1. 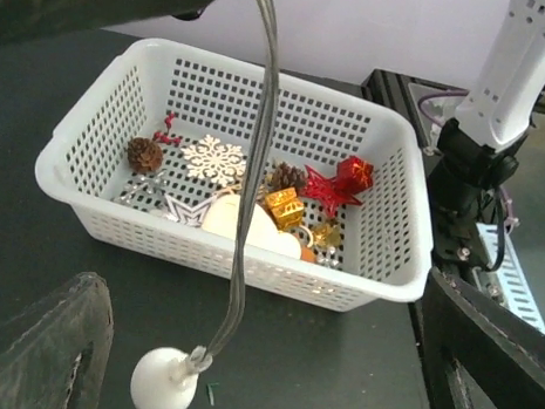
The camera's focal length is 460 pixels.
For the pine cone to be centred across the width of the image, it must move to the right.
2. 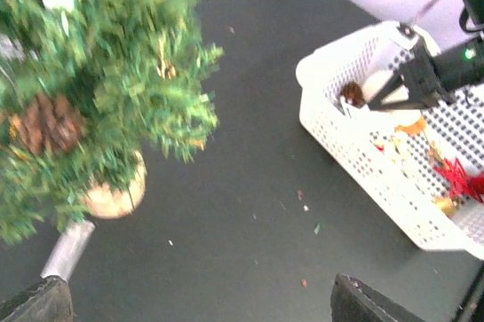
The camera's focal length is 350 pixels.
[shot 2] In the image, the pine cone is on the left.
